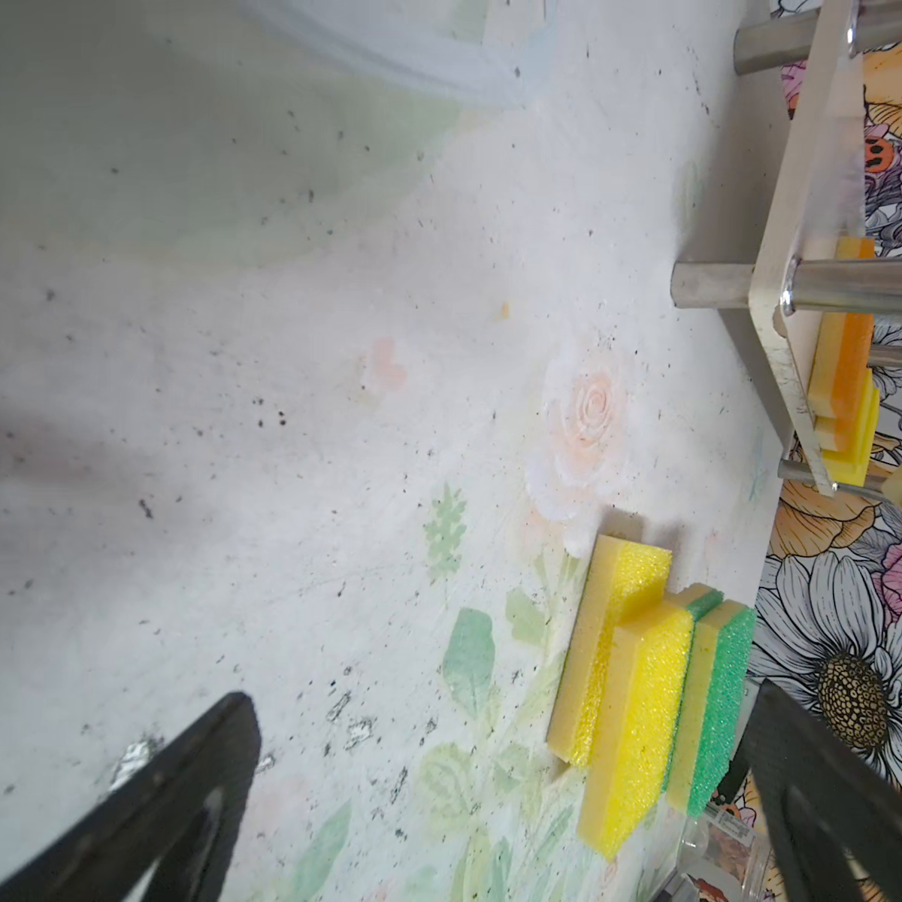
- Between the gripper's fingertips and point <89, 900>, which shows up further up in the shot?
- the gripper's fingertips
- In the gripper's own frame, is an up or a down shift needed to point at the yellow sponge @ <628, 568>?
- down
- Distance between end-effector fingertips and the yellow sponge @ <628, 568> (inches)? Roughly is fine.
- 8 in
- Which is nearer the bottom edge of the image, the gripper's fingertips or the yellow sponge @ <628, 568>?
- the gripper's fingertips
